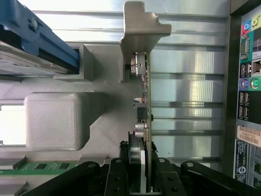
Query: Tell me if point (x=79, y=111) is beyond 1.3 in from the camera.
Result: Yes.
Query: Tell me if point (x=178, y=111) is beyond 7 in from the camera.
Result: Yes.
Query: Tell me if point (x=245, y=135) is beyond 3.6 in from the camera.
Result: Yes.
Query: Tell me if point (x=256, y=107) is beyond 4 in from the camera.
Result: Yes.
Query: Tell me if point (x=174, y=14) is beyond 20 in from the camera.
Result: No.
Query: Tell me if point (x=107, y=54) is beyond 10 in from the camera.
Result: No.
